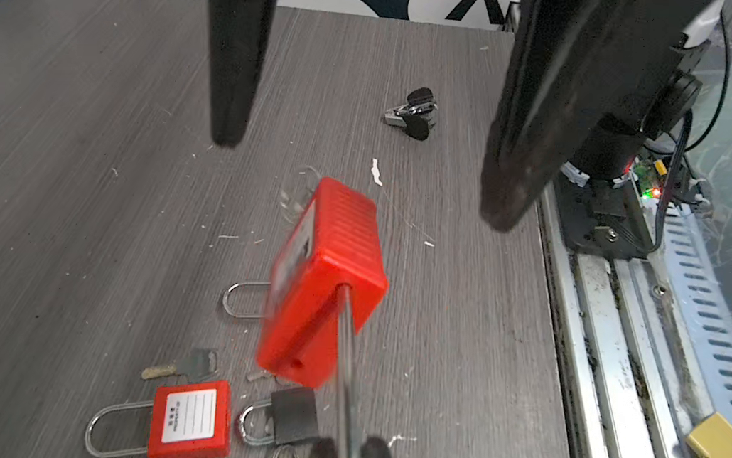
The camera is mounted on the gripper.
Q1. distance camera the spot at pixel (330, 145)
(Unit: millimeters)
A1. 481 mm

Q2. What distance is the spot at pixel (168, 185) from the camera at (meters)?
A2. 0.435 m

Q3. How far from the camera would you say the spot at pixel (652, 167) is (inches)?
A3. 18.8 in

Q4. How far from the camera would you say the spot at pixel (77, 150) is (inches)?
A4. 17.9 in

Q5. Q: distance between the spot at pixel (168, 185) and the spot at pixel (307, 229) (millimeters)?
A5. 350 mm

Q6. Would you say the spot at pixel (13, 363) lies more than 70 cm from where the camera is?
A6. no

